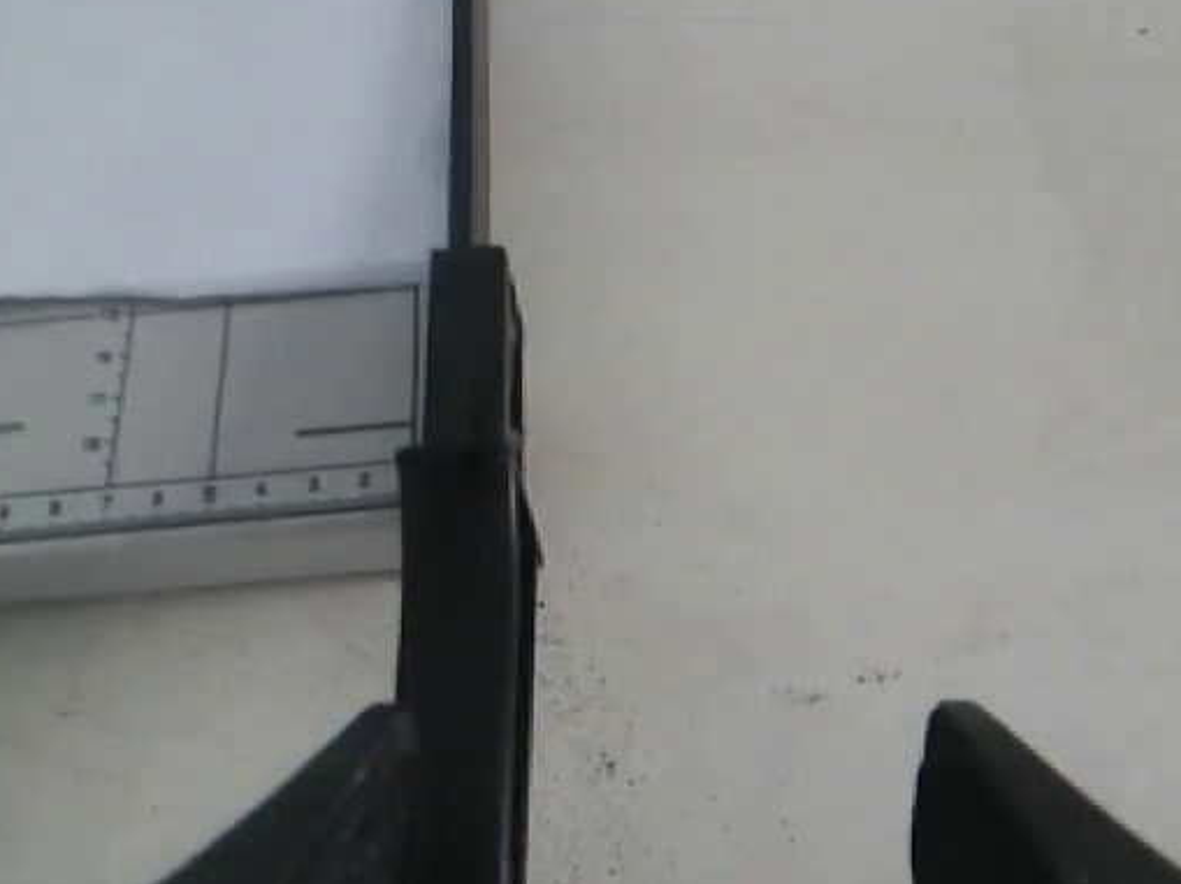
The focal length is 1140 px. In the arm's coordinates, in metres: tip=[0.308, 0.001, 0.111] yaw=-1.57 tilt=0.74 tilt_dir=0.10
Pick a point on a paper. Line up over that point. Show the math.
Paper: pixel (156, 131)
Where the gripper would land: (712, 858)
Gap right in the picture ≈ -0.127 m
Gap up in the picture ≈ 0.155 m
Picture right, in the arm's axes = (cos(yaw), sin(yaw)) = (cos(-1.57), sin(-1.57)) = (0.001, -1.000)
Picture up, in the arm's axes = (-sin(yaw), cos(yaw)) = (1.000, 0.001)
Move = gap right × picture right + gap up × picture up = -0.127 × (0.001, -1.000) + 0.155 × (1.000, 0.001) = (0.155, 0.127) m
Goal = tip + move = (0.308, 0.001) + (0.155, 0.127) = (0.463, 0.128) m
Distance to move = √(0.155² + 0.127²) = 0.200 m
Lined up already (within 0.02 m)? 0.200 ≥ 0.02, so no
